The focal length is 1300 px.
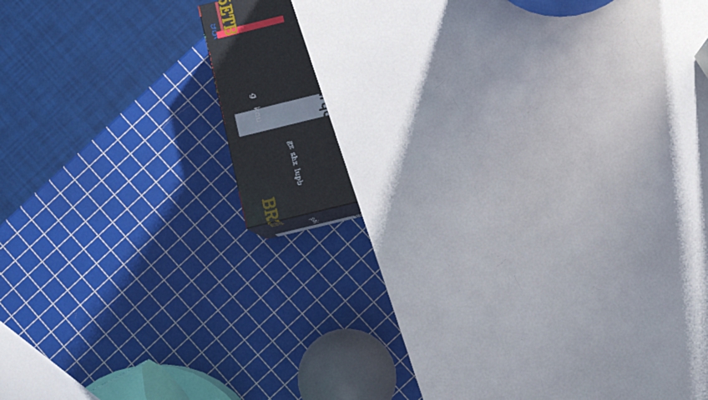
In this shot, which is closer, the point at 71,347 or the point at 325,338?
the point at 325,338

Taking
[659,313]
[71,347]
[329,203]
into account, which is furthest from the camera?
[71,347]

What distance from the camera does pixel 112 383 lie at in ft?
2.093

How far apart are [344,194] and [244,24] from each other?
11.3cm

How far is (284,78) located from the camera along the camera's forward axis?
2.391ft

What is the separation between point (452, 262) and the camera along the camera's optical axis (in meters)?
0.451

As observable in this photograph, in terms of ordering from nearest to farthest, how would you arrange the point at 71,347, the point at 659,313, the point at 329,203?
the point at 659,313 → the point at 329,203 → the point at 71,347

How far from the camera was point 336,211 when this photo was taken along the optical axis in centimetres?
73.4

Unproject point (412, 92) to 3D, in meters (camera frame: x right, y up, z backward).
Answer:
(0.021, 0.038, -0.459)

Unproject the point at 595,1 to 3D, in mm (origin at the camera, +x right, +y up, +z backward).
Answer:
(76, 62, -405)

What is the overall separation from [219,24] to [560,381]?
36.6 cm

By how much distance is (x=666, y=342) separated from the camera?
0.441 metres

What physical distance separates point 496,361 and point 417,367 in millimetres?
27

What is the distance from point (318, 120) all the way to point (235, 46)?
0.064 m

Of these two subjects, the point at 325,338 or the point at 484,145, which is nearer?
the point at 484,145

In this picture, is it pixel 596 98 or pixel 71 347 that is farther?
pixel 71 347

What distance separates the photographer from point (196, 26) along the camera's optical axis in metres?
1.534

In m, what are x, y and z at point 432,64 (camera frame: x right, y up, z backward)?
(0.028, 0.048, -0.459)

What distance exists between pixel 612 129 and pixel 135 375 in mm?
289

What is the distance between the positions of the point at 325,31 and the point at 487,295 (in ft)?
0.363

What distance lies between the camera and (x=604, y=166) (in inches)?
17.69

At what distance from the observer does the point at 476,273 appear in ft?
1.475

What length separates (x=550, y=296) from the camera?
446 millimetres
